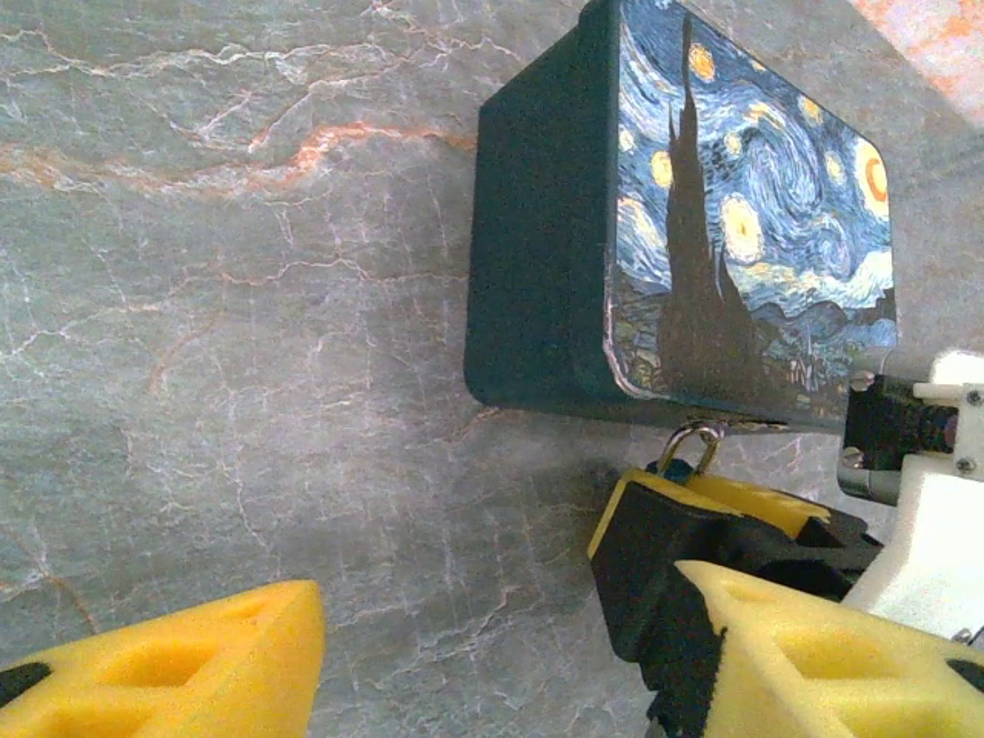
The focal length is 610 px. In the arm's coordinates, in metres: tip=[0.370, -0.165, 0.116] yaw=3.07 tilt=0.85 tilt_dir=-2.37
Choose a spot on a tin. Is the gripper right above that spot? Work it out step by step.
Tin: at (538, 262)
Where the gripper would land: (281, 534)
Gap right in the image ≈ 0.062 m
Gap up in the image ≈ 0.082 m
Image right, in the arm's axes = (cos(yaw), sin(yaw)) = (cos(3.07), sin(3.07)) = (-0.997, 0.072)
Image up, in the arm's axes = (-sin(yaw), cos(yaw)) = (-0.072, -0.997)
Move = gap right · image right + gap up · image up = 0.062 · (-0.997, 0.072) + 0.082 · (-0.072, -0.997) = (-0.068, -0.077) m
New position = tip + move = (0.370, -0.165) + (-0.068, -0.077) = (0.302, -0.242) m
Distance to move = √((-0.068)² + (-0.077)²) = 0.103 m
Lined up (within 0.02 m)? 0.103 ≥ 0.02, so no
